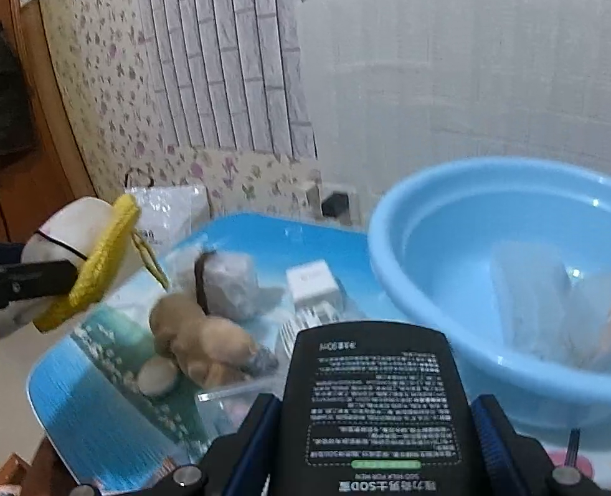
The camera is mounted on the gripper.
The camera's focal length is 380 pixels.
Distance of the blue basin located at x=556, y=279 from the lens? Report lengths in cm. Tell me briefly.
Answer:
Depth: 25.2 cm.
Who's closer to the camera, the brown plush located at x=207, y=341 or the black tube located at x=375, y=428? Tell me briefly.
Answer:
Should be the black tube.
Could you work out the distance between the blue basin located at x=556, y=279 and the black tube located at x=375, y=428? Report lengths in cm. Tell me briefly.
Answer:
~23.9 cm
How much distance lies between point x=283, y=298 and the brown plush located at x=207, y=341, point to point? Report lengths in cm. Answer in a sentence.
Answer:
It comes to 10.6 cm.
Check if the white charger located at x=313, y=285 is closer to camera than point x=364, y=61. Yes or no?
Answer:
yes
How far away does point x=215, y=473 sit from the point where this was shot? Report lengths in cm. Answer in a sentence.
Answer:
The camera is 7.7 cm from point x=215, y=473.
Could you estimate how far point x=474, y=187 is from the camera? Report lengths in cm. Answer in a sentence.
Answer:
It's 29.8 cm away.
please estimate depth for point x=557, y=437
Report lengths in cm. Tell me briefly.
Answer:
Maybe 17.3 cm.
